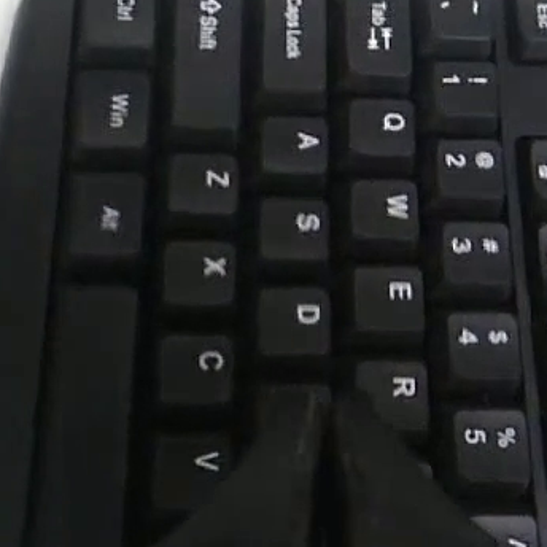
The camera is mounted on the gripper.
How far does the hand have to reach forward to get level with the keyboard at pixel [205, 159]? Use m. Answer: 0.062 meters
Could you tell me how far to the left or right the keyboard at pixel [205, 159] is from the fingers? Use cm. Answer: 2.4 centimeters to the left
